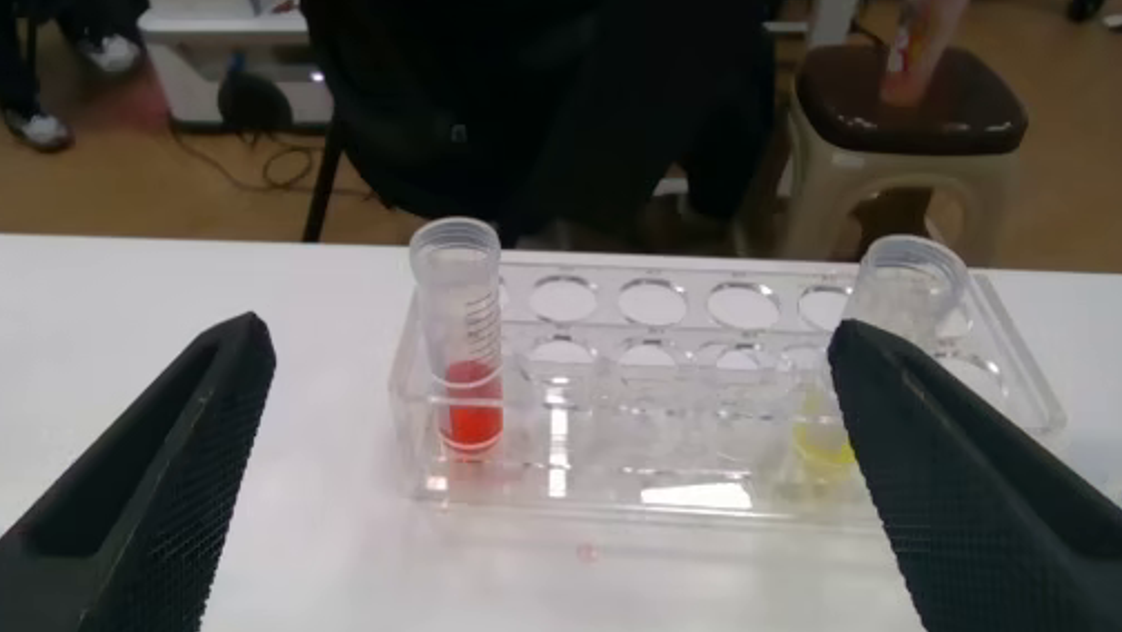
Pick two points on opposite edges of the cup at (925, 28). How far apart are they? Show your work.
Physical span ≈ 7.2 cm
Edges: (899, 15), (949, 40)
Span in the image = √((949 - 899)² + (40 - 15)²) = 56 px
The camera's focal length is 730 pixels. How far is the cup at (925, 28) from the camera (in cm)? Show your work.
Distance from the camera = focal length × physical span / span in the image = 730 × 7.2 / 56 = 93.9 cm
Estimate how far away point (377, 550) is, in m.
0.303
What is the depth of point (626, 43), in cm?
77.0
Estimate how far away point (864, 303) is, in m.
0.240
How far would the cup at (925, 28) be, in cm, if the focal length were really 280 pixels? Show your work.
Distance from the camera = focal length × physical span / span in the image = 280 × 7.2 / 56 = 36.0 cm
